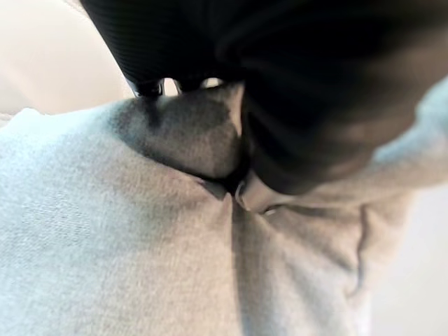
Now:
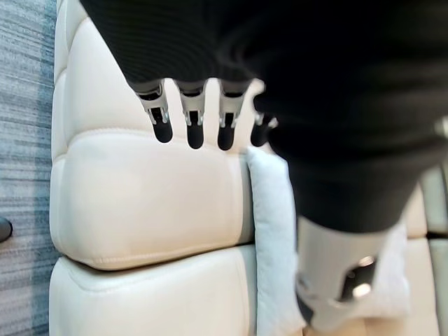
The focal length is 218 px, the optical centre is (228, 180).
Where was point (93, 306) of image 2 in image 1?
out of view
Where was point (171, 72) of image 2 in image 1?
on the gripper
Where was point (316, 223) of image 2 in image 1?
on the gripper
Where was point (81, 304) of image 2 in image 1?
out of view
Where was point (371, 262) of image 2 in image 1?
on the gripper
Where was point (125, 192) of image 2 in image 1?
out of view
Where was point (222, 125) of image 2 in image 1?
moved
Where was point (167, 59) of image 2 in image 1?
on the gripper
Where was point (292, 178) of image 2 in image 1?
on the gripper
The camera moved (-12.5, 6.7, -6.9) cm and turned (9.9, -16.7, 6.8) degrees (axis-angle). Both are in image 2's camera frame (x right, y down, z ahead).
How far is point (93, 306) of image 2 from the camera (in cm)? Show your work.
Same point in image 1: out of view, so can't triangulate
Depth by eye ≈ 31.7 cm
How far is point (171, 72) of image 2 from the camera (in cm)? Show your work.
Same point in image 1: it moves with the camera, so can't triangulate
Depth by eye ≈ 8.5 cm
